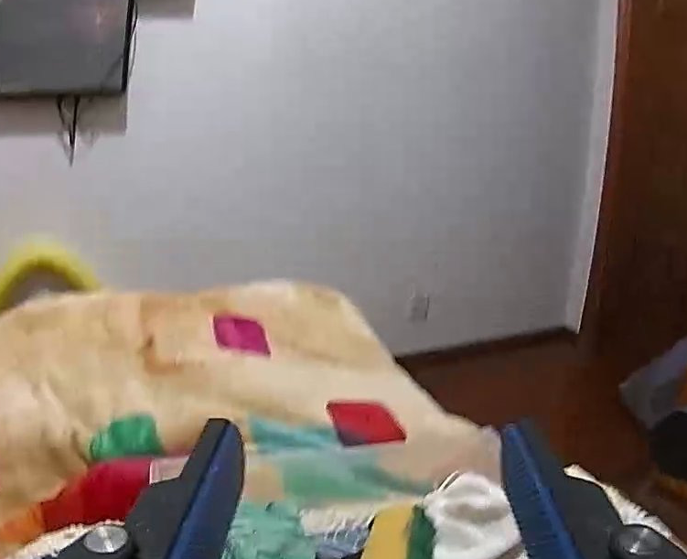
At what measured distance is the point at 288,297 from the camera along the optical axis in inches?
38.83

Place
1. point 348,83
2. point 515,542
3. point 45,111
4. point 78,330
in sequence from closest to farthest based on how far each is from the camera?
point 515,542 → point 78,330 → point 45,111 → point 348,83

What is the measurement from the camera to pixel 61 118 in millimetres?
1336

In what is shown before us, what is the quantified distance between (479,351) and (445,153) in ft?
2.772

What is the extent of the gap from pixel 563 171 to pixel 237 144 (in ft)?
4.586

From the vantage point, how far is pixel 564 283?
2425 mm

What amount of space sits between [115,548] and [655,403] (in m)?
1.949

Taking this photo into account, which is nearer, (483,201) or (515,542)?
(515,542)

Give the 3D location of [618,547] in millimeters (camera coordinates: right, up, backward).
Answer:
(42, -42, -73)

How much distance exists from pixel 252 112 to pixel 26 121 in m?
0.653

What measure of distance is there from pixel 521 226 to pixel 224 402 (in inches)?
70.44

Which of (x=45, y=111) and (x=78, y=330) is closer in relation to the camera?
(x=78, y=330)

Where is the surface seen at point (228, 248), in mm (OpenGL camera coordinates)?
(-346, 94, -1666)

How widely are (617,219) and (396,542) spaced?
2245 mm

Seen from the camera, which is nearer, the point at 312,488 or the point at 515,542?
the point at 515,542

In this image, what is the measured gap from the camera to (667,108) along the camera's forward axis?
6.194 feet

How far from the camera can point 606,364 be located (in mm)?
2253

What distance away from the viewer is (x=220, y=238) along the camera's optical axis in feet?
5.397

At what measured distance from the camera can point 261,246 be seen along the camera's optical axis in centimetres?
171.3

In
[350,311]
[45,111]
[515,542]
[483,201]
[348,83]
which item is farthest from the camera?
[483,201]

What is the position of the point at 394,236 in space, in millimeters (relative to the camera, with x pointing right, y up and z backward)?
(176, 148, -1929)

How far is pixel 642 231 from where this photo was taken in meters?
2.068

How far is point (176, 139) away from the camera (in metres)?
1.503
